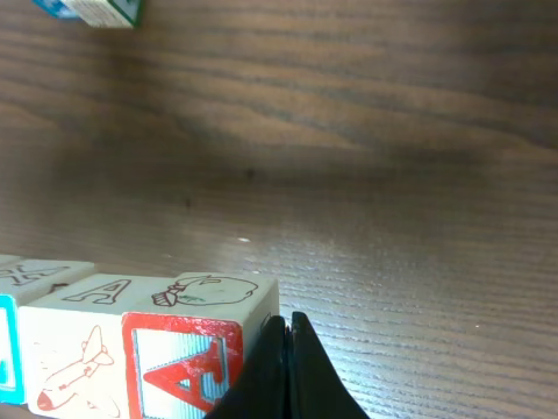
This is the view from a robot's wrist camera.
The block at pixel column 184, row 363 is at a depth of 81 mm.
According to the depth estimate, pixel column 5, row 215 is 232 mm from the camera.
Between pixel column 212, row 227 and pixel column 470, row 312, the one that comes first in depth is pixel column 470, row 312.
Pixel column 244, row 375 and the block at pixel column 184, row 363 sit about 23 mm from each other.
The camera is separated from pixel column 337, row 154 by 190 mm.
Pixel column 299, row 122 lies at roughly 196 mm from the camera.
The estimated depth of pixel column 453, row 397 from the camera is 169 mm.
